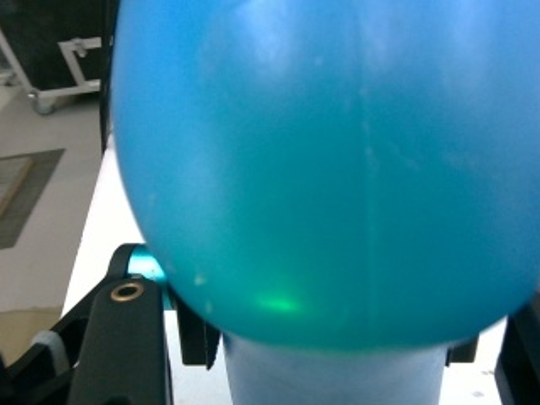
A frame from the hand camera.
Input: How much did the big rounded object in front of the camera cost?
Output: The photo doesn't show its price, so I can't tell.
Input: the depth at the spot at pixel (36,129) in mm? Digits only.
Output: 1937
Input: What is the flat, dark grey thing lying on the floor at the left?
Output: It looks like a floor mat or a similar flat panel.
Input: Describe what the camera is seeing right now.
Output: A large, smooth, blue-green rounded object fills most of the view, resting above a pale support on a white surface. Black gripper parts show at the lower left and lower right edges. In the background at the left there is a light floor with a dark mat and a metal frame on a caster wheel.
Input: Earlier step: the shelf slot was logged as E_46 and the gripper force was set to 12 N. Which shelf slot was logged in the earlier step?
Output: The shelf slot was logged as E_46.
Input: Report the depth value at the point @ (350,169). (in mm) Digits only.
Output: 45
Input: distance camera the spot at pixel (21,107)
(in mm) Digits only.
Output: 2168
